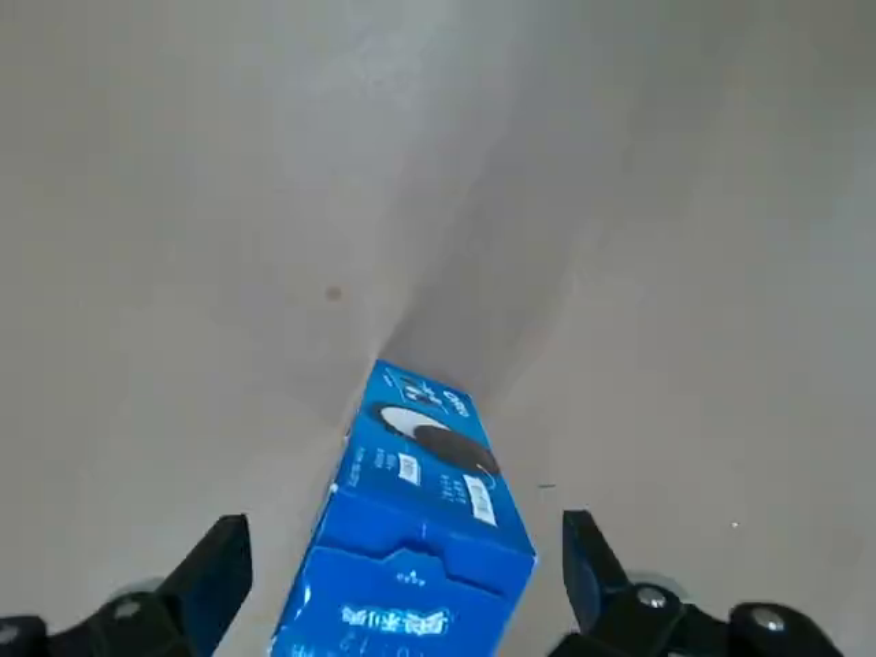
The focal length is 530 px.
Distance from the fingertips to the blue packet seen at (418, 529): 1.5cm.
